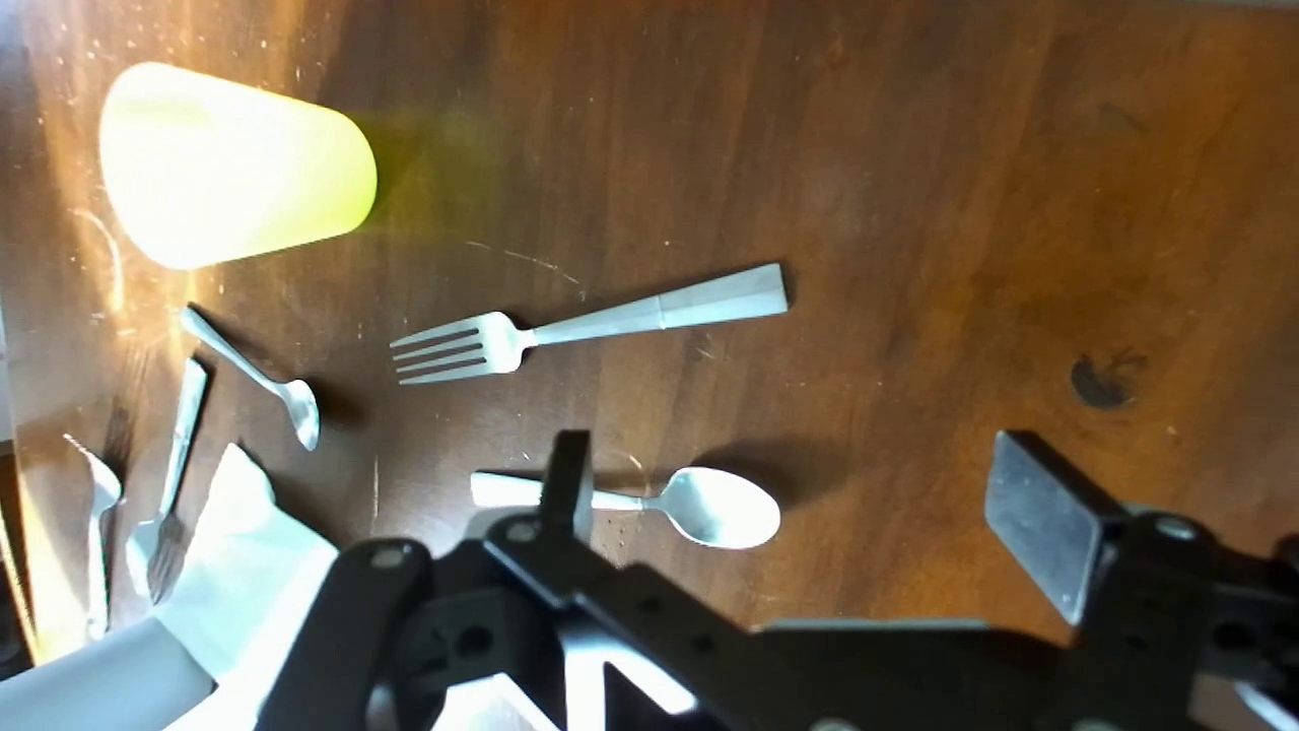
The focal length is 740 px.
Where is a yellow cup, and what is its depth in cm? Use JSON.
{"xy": [241, 179], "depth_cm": 28.6}
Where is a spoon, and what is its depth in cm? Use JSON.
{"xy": [719, 509], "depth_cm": 31.2}
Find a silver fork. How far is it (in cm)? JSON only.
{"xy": [480, 346], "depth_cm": 34.8}
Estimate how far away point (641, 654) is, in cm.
8.3
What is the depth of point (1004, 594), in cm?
27.3
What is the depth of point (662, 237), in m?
0.30
